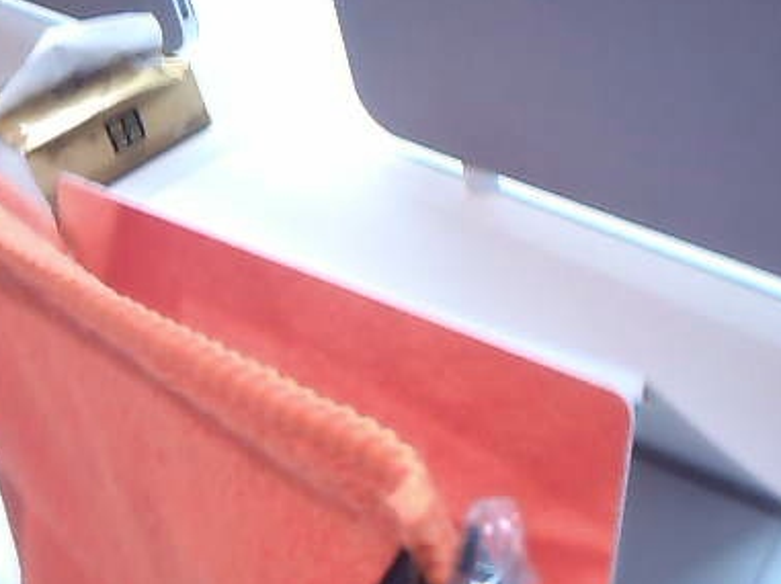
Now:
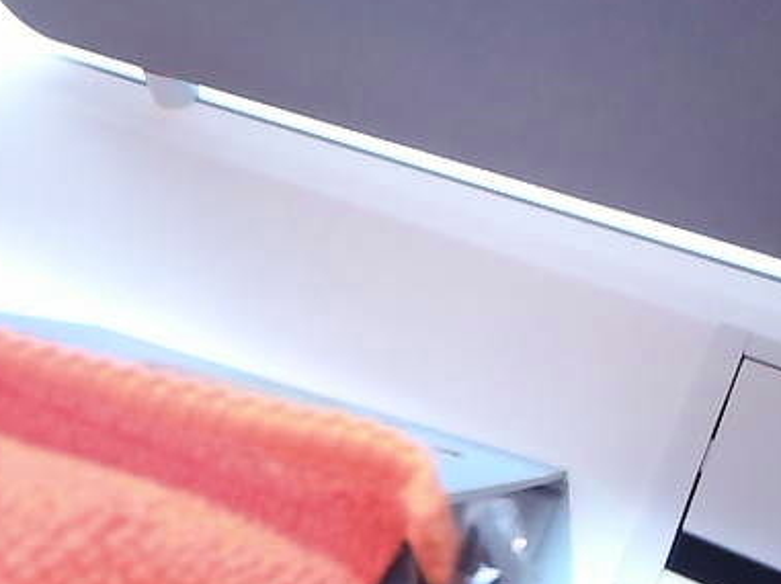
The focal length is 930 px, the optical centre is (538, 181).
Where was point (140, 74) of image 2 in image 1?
[460, 169]
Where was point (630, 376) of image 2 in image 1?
out of view
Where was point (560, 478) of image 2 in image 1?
out of view
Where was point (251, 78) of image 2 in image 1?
[548, 179]
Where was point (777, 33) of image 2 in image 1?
out of view
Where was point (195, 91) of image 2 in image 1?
[498, 186]
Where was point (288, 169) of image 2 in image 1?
[568, 250]
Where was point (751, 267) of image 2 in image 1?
out of view
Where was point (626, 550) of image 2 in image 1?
out of view
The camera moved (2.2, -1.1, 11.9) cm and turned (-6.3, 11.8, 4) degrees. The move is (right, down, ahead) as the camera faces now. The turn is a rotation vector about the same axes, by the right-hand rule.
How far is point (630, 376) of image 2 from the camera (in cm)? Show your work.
In image 1: out of view, so can't triangulate
Estimated depth ≈ 35.5 cm
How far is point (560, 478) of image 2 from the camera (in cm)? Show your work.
In image 1: out of view, so can't triangulate
Estimated depth ≈ 32.2 cm
